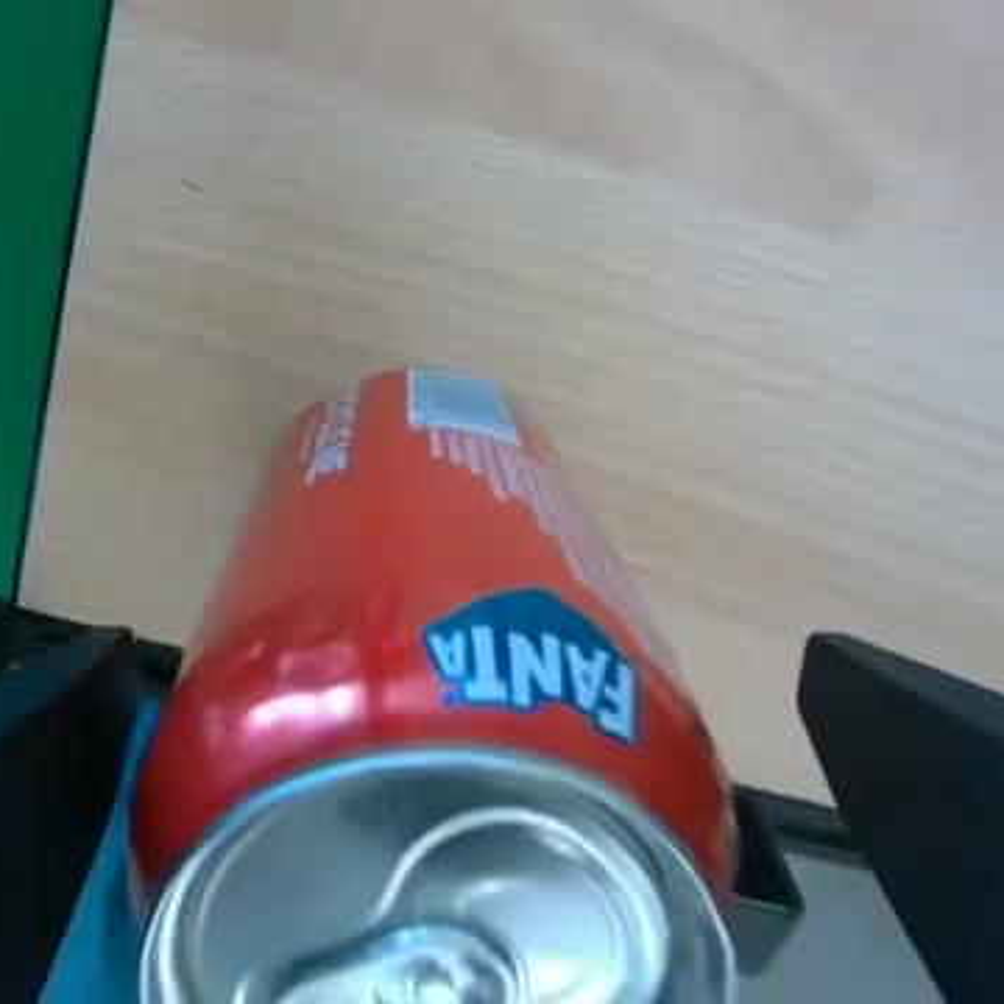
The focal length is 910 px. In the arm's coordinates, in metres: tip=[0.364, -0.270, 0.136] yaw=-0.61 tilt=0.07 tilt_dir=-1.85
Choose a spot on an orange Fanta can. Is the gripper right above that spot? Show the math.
Orange Fanta can: pixel (425, 740)
Where the gripper would land: (473, 668)
Gap right in the picture ≈ -0.008 m
Gap up in the picture ≈ 0.009 m, ignoring height (the point only appears below the landing spot because of the viewpoint)
Picture right, in the arm's axes = (cos(yaw), sin(yaw)) = (cos(-0.61), sin(-0.61)) = (0.820, -0.573)
Picture up, in the arm's axes = (-sin(yaw), cos(yaw)) = (0.573, 0.820)
Move = gap right × picture right + gap up × picture up = -0.008 × (0.820, -0.573) + 0.009 × (0.573, 0.820) = (-0.001, 0.012) m
Target = tip + move = (0.364, -0.270) + (-0.001, 0.012) = (0.363, -0.258) m
Distance to move = √((-0.001)² + 0.012²) = 0.012 m
Lined up (within 0.02 m)? 0.012 < 0.02, so yes
